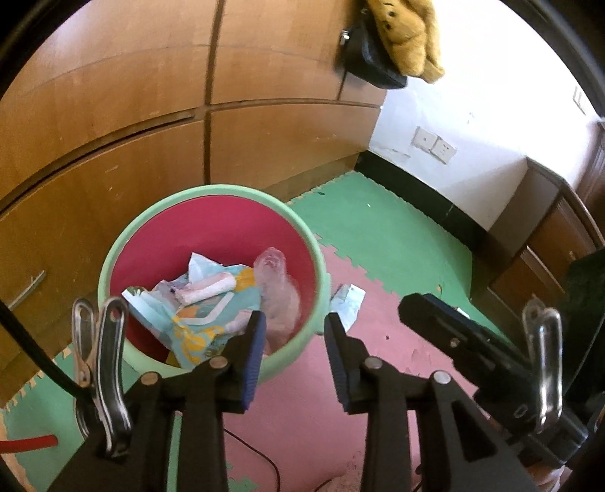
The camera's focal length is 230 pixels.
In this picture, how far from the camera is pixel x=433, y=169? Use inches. 30.9
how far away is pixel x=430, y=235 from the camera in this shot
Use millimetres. 799
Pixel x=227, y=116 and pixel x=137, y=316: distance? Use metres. 0.320
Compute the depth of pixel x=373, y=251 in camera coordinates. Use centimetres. 66.0
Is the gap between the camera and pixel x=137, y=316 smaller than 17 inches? Yep
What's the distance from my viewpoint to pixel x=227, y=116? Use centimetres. 31.7
